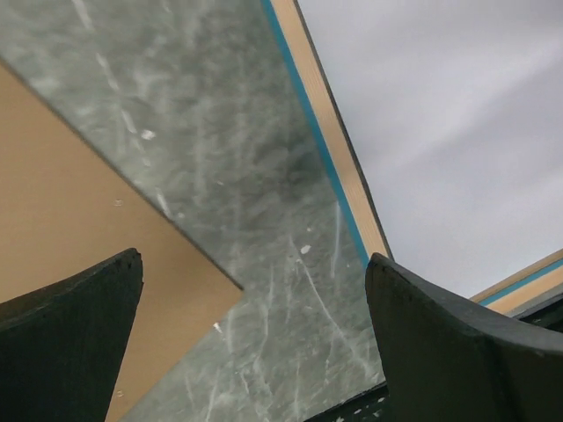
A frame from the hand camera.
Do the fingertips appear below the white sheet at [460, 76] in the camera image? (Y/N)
Y.

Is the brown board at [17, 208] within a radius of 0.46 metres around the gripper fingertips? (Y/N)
Y.

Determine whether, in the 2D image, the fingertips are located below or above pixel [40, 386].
Above.

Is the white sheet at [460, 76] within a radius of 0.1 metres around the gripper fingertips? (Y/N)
N.

